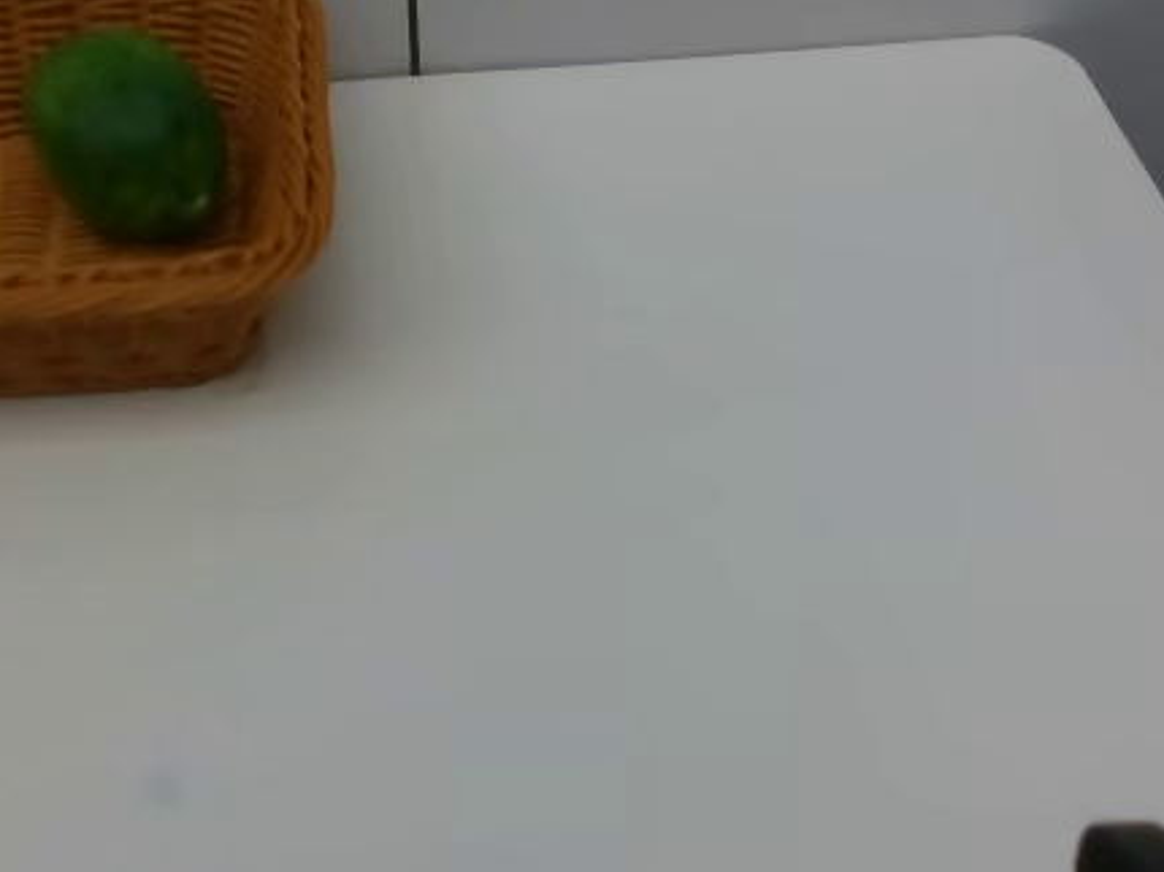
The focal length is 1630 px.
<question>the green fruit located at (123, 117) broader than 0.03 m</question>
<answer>Yes</answer>
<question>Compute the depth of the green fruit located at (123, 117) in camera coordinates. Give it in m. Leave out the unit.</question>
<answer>0.559</answer>
